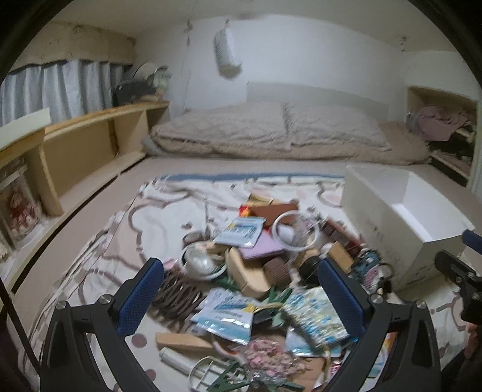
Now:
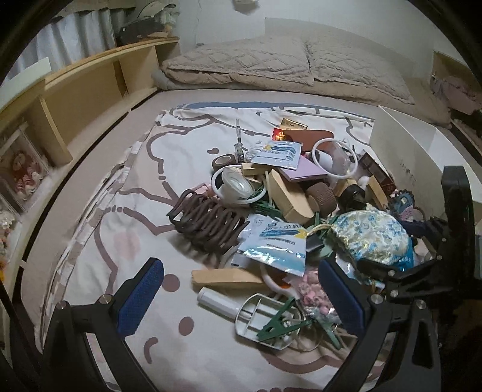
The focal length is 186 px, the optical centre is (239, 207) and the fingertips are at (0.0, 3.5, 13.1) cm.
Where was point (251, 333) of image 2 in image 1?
[203, 388]
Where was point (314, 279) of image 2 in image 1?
[261, 346]
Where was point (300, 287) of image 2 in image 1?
[246, 353]
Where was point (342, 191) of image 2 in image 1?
[302, 262]
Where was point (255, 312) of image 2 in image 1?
[207, 371]
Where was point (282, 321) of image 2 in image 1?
[227, 380]
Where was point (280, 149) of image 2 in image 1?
[242, 226]
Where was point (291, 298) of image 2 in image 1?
[234, 362]
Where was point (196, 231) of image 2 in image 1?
[161, 301]
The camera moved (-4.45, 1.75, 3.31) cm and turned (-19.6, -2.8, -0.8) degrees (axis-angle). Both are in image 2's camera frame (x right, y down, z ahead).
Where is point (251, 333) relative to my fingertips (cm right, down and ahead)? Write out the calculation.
Same point in image 1: (203, 388)
Lens distortion: too large to triangulate
Depth by eye ≈ 15.1 cm
Right of the camera ≈ 1.2 cm
Down from the camera ≈ 12.4 cm
From the fingertips = (right, down, depth) - fingertips = (1.2, 12.4, 15.1) - (0.0, 3.5, 13.1) = (1.2, 8.9, 2.0) cm
If I closed now, would that point be between the fingertips? no
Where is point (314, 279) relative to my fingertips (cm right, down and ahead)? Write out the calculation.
Same point in image 1: (261, 346)
Lens distortion: too large to triangulate
Depth by eye ≈ 16.4 cm
Right of the camera ≈ 7.5 cm
Down from the camera ≈ 7.1 cm
From the fingertips = (right, down, depth) - fingertips = (7.5, 7.1, 16.4) - (0.0, 3.5, 13.1) = (7.5, 3.6, 3.3) cm
If I closed now, would that point be between the fingertips? no
